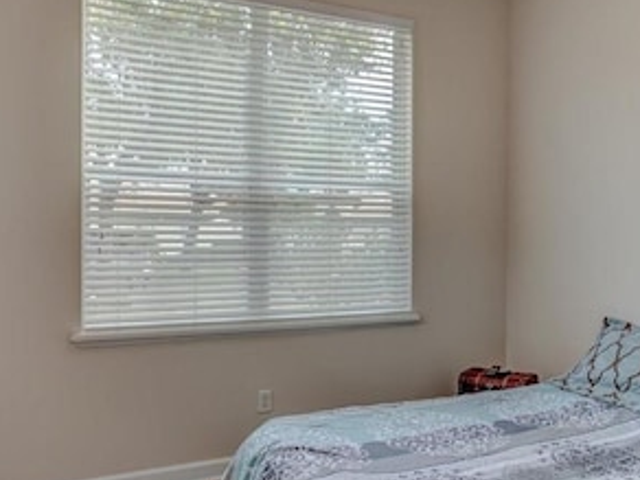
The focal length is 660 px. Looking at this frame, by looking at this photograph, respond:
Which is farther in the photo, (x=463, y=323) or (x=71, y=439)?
(x=463, y=323)

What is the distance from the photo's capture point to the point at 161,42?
3.31 meters

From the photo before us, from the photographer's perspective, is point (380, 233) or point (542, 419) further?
point (380, 233)

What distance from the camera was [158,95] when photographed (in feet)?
10.8

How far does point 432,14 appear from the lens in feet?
12.9

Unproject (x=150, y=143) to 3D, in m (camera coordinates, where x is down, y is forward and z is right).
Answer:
(-0.47, 3.30, -0.81)

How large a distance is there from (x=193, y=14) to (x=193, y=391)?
6.24 ft

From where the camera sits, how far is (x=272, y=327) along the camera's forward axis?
11.7 ft

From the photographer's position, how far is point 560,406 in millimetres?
2803

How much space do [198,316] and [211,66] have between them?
50.1 inches

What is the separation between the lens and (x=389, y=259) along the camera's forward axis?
3.88 meters

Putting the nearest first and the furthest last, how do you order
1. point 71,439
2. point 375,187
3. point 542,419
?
point 542,419
point 71,439
point 375,187

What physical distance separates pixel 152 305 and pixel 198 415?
612mm

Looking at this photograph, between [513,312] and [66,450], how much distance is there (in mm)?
2637

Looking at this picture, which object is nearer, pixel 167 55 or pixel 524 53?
pixel 167 55

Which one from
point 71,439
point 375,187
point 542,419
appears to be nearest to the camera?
point 542,419

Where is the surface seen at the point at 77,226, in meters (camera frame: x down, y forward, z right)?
(-0.06, 3.19, -1.11)

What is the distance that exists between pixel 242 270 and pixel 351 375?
2.92 ft

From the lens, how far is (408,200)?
3.91 meters

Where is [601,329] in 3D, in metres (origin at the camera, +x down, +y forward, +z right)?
(0.48, 3.40, 1.51)

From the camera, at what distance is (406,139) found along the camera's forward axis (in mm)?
3896

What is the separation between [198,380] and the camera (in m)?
3.43

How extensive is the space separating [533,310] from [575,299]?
1.19ft
